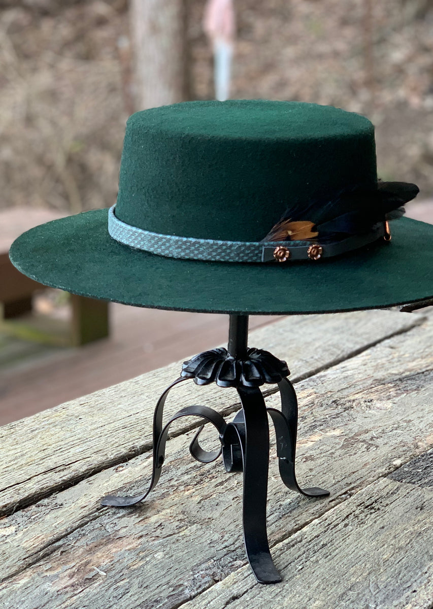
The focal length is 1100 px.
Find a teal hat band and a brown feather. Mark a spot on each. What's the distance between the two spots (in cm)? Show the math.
Teal hat band: at (232, 246), depth ≈ 76.9 cm
Brown feather: at (291, 231), depth ≈ 76.8 cm
Gap across the image ≈ 4.2 cm
Depth gap = 76.9 − 76.8 = 0.1 cm
Distance = √(gap across the image² + depth gap²) = √(4.2² + 0.1²) = 4.2 cm
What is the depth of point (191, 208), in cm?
77.7
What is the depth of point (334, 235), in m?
0.777
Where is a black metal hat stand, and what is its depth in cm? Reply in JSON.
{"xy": [238, 433], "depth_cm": 88.5}
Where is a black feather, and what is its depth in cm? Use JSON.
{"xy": [352, 209], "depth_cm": 77.6}
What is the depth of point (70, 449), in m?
0.974
